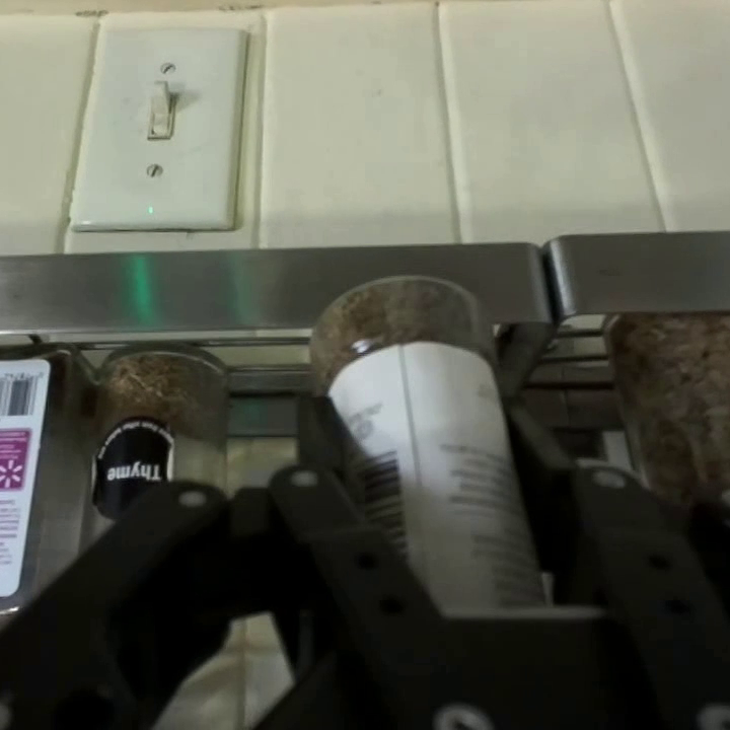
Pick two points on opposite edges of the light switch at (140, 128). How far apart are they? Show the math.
Physical size ≈ 7.1 cm
Endpoints: (84, 125), (239, 135)
Apparent size = √((239 - 84)² + (135 - 125)²) = 155 px
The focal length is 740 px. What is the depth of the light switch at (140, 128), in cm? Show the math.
Distance from the camera = focal length × physical size / apparent size = 740 × 7.1 / 155 = 33.9 cm
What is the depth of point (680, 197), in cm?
30.6
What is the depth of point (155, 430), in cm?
21.9
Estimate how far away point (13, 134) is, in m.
0.340
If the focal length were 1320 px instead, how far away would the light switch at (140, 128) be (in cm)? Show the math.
Distance from the camera = focal length × physical size / apparent size = 1320 × 7.1 / 155 = 60.5 cm
